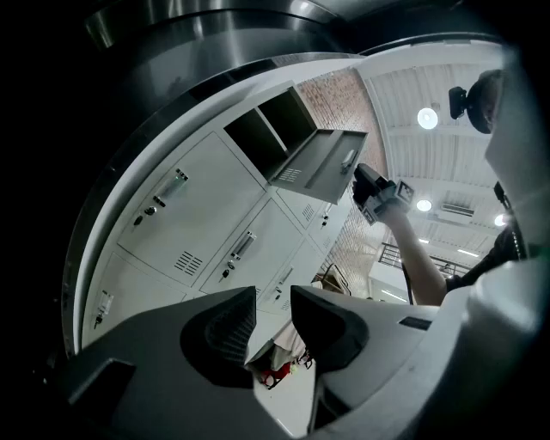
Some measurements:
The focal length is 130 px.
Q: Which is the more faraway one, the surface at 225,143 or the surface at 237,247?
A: The surface at 237,247.
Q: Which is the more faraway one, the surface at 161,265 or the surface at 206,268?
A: The surface at 206,268.
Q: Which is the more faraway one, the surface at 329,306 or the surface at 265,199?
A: The surface at 265,199.
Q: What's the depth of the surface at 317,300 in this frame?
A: 0.07 m.
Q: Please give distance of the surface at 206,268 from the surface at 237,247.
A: 0.12 m.
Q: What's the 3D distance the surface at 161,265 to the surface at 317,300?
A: 0.43 m.
